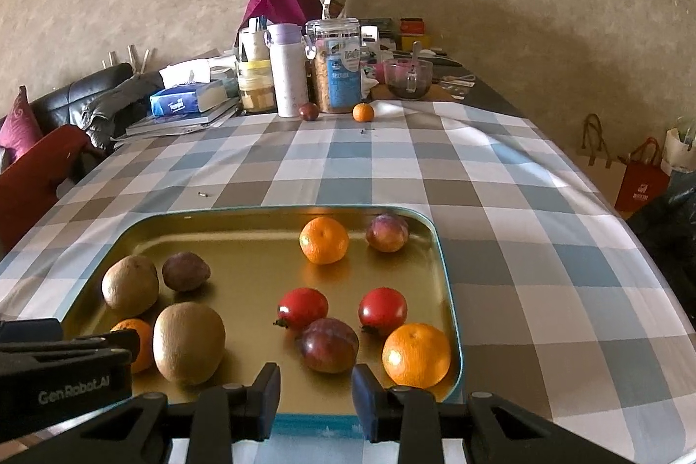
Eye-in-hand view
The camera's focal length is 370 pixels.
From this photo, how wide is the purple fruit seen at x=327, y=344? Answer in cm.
4.0 centimeters
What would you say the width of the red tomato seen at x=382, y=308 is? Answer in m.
It's about 0.034 meters across.
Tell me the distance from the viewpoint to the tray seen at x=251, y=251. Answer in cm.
34.4 centimeters.
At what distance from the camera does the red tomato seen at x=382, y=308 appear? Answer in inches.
It's 9.8 inches away.
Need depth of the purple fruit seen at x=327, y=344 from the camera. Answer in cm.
I'd say 22.5 centimeters.
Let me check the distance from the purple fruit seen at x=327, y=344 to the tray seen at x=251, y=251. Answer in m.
It comes to 0.153 meters.
